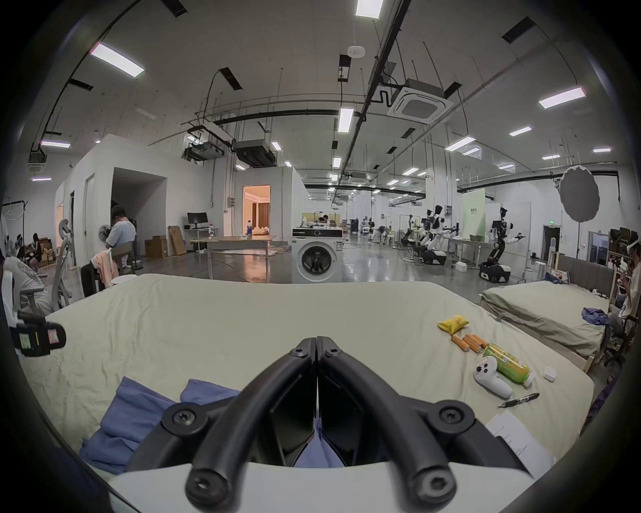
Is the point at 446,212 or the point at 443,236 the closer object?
the point at 443,236

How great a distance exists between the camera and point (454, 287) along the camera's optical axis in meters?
2.61

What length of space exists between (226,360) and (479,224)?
5.60 metres

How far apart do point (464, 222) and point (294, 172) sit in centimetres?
609.1

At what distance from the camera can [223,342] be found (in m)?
0.46

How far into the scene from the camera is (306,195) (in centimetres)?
792.8

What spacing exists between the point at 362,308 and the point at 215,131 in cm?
538.0

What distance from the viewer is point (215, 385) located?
0.30 metres

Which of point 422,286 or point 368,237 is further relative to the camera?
point 368,237

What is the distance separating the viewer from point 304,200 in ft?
26.26

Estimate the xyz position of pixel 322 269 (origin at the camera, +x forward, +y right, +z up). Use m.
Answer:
(2.321, 0.016, -0.151)

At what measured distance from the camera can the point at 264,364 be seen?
402 millimetres

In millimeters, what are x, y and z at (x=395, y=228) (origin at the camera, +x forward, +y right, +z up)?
(7719, 3238, 1226)

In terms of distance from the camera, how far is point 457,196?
18.618 feet

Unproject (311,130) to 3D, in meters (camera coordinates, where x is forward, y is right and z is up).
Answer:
(7.228, -0.401, 5.603)

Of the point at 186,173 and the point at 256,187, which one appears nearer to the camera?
the point at 186,173

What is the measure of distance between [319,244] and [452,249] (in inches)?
210.43

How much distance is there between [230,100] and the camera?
4.42 m

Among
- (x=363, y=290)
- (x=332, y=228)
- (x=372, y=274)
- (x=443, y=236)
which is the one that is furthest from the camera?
(x=443, y=236)

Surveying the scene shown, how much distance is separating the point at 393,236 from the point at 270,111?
684.1cm

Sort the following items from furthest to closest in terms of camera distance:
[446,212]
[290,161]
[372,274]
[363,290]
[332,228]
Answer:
[290,161] > [446,212] > [372,274] > [332,228] > [363,290]

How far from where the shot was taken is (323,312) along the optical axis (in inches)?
27.47

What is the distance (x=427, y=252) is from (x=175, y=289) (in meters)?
4.89
